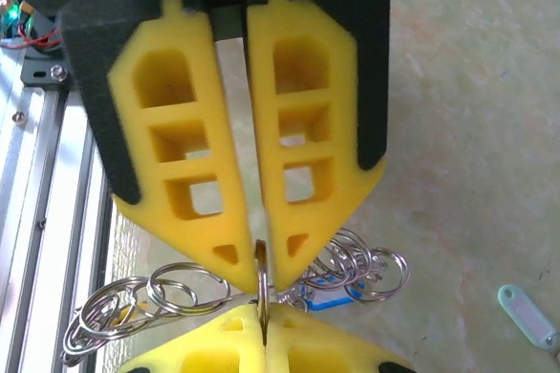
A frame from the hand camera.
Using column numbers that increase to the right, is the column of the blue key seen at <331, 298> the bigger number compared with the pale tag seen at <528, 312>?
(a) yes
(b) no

(b)

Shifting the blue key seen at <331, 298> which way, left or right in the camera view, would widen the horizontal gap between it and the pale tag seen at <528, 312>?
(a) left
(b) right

(a)

